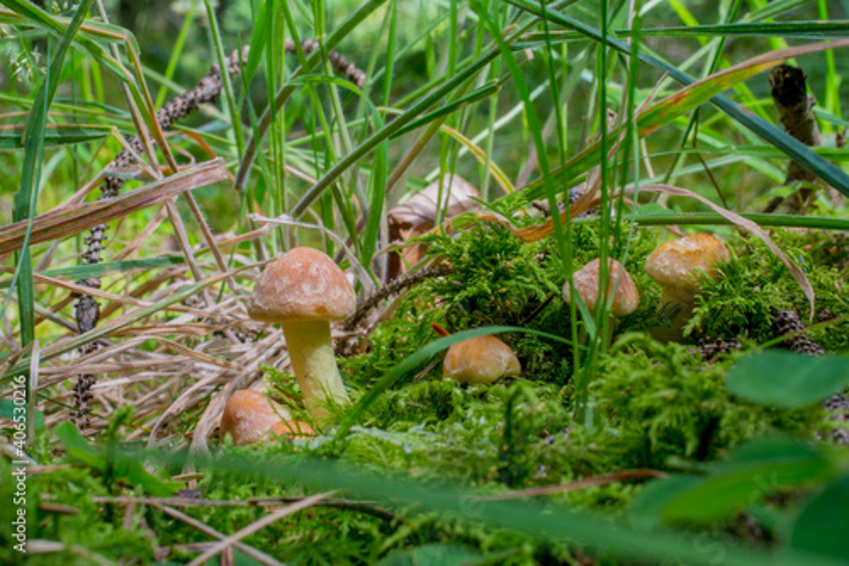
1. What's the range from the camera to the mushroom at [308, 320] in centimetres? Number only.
20.1
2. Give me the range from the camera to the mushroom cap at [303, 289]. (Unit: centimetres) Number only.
19.5
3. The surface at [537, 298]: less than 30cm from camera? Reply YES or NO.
YES
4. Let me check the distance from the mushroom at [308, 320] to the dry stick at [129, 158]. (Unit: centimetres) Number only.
12.2
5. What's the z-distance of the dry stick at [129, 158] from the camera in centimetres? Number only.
27.0
